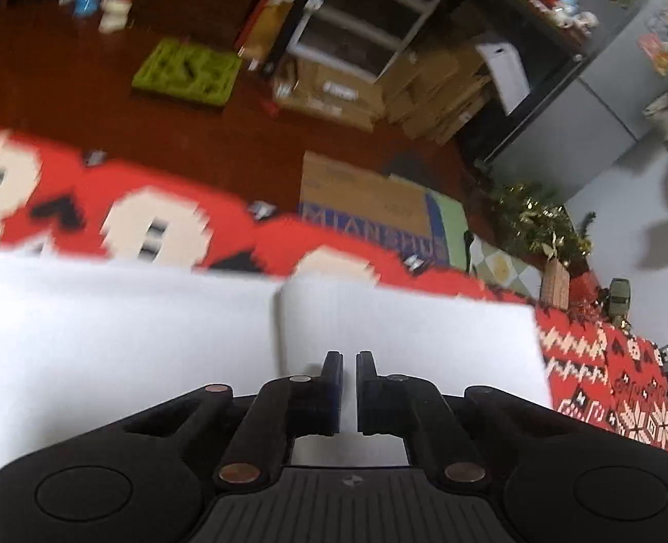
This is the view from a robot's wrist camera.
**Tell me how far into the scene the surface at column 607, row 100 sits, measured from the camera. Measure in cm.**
110.4

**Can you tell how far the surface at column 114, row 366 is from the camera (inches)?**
6.1

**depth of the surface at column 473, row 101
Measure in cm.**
134.1

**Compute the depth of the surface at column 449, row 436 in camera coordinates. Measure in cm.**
6.8

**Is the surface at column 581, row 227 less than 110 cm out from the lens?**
no

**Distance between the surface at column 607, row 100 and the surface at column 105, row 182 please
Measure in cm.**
162.8

